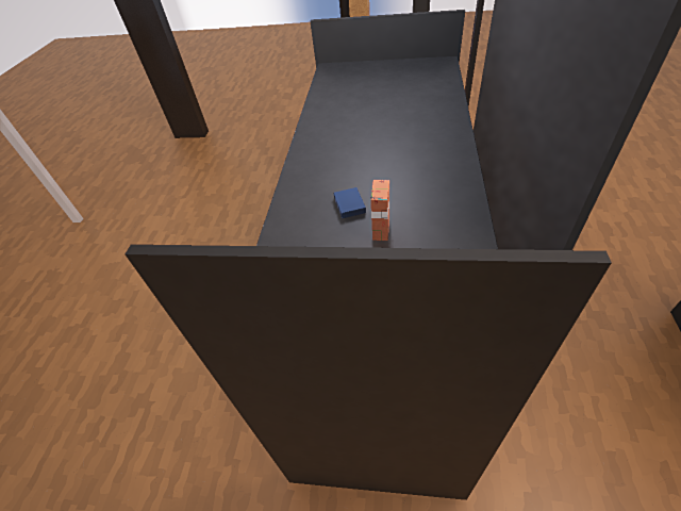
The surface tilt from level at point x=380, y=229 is 90°.
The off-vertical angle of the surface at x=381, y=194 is 89°.
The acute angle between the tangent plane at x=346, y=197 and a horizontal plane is 0°.
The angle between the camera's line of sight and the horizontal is 47°.
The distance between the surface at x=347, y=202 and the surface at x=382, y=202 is 198 mm.
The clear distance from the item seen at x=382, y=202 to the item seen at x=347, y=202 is 39 mm.
